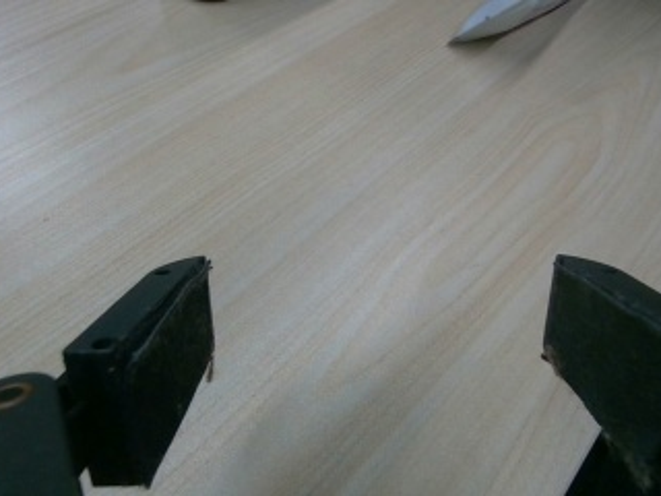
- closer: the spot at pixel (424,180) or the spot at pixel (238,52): the spot at pixel (424,180)
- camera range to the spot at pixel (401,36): 0.24 m
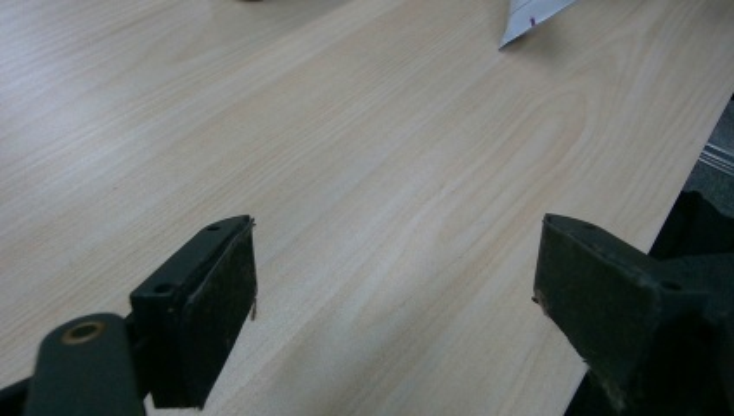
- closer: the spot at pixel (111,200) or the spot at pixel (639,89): the spot at pixel (111,200)
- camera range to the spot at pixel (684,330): 0.06 m
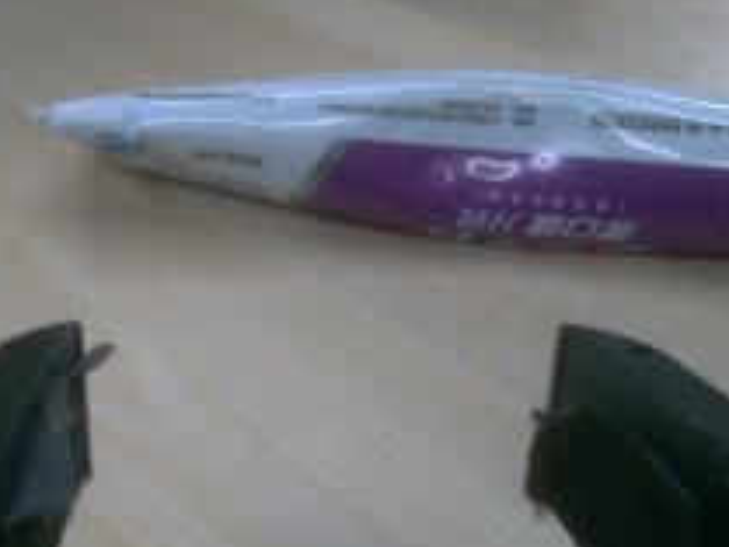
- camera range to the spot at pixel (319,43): 0.24 m
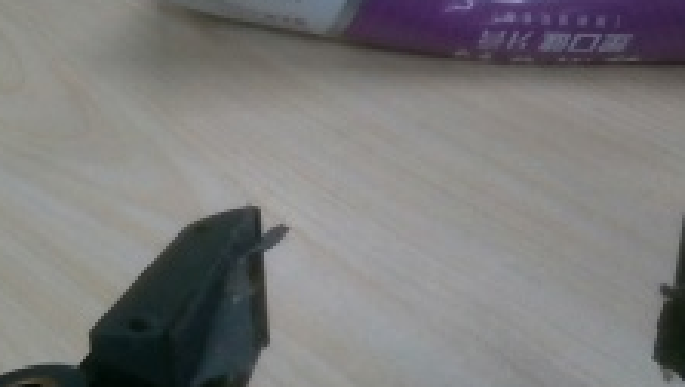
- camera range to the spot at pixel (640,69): 0.17 m
